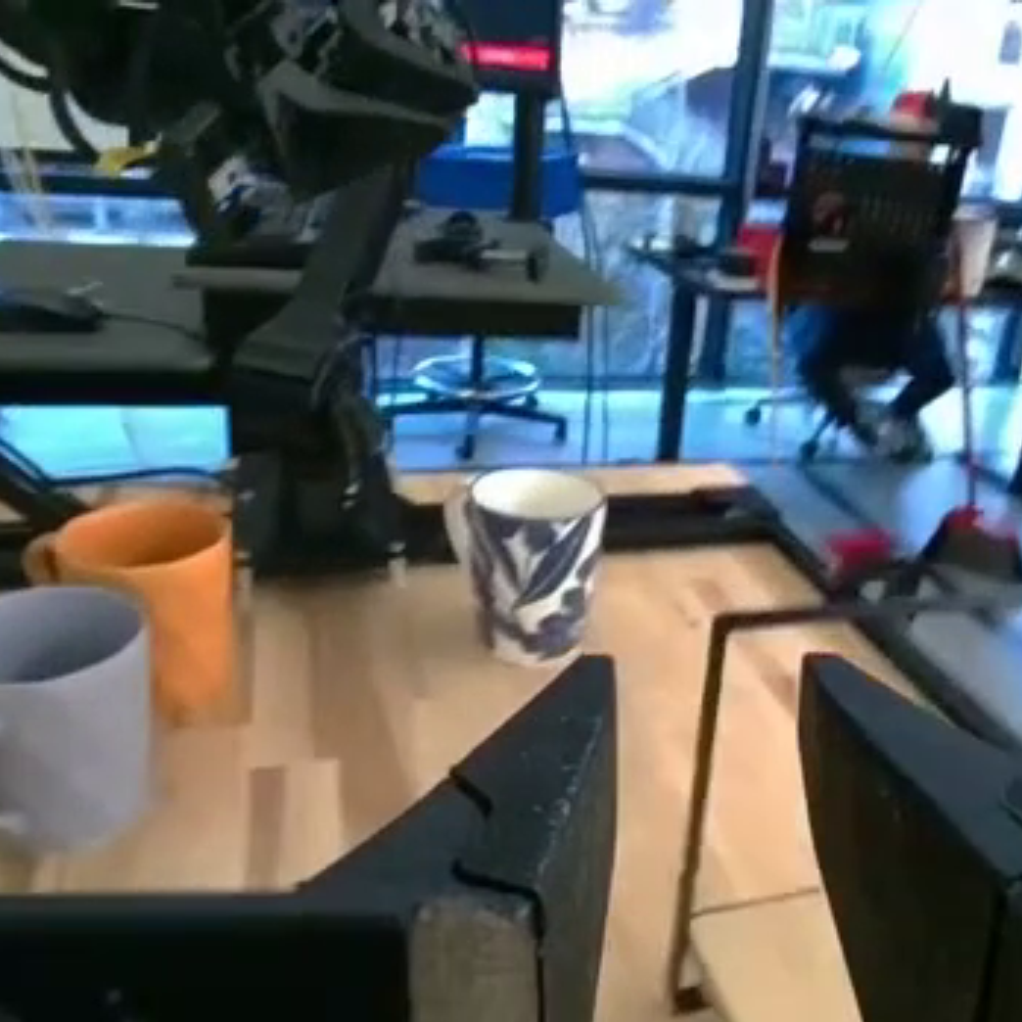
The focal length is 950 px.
sensor-to-blue-grey coffee mug at column 527, row 515 distance (mm) = 611
the blue-grey coffee mug at column 527, row 515 length estimate (mm) = 123
the blue-grey coffee mug at column 527, row 515 width across (mm) = 85
